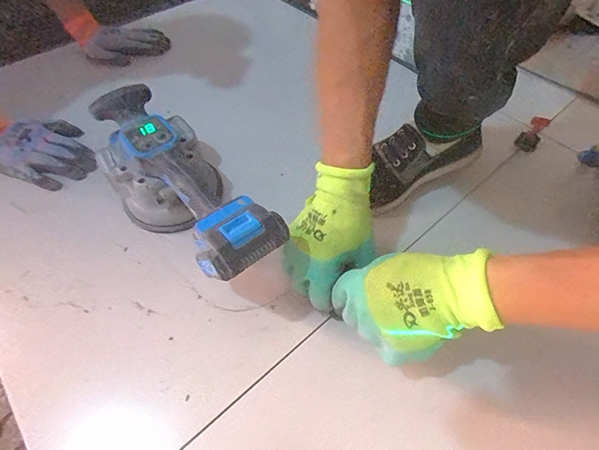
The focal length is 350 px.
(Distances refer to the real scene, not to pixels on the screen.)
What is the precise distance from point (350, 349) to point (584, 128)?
1.830 feet

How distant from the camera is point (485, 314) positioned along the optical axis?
27.6cm

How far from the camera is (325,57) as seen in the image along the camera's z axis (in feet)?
1.088

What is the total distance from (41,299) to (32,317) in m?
0.022

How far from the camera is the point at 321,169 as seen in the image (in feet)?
1.255

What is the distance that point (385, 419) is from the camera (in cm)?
35.7

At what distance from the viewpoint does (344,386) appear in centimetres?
37.8

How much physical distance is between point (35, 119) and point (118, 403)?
1.506 ft

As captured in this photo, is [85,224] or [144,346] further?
[85,224]

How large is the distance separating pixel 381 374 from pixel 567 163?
19.54 inches

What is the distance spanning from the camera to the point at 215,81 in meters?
0.670

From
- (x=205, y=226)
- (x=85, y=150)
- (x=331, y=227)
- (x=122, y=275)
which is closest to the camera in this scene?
(x=205, y=226)

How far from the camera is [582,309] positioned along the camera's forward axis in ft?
0.762

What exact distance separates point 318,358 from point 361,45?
12.59 inches

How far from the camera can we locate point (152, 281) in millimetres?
433

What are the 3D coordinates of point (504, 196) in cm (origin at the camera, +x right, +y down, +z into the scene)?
(36.5, -5.1, 62.8)

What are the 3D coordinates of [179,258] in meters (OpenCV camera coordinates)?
(-0.154, 0.043, 0.452)

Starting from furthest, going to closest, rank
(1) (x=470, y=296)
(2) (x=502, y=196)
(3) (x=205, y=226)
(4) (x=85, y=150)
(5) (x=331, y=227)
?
(2) (x=502, y=196)
(4) (x=85, y=150)
(5) (x=331, y=227)
(3) (x=205, y=226)
(1) (x=470, y=296)

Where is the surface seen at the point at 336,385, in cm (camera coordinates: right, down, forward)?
(4.0, 17.2, 37.9)

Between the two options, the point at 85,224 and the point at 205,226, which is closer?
the point at 205,226

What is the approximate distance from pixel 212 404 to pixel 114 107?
36.1cm

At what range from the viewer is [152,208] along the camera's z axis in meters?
0.463

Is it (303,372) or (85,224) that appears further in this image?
(85,224)
